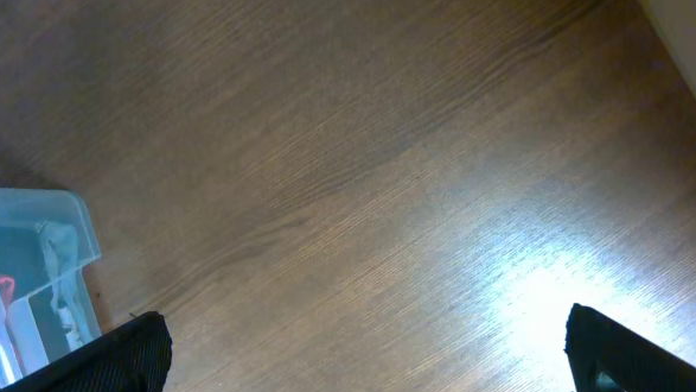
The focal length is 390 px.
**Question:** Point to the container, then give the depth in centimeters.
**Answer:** [50, 222], 36.0cm

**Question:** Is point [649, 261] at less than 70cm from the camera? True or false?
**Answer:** true

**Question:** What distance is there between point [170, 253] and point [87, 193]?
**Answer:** 9.6cm

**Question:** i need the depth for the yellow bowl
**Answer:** no yellow bowl visible

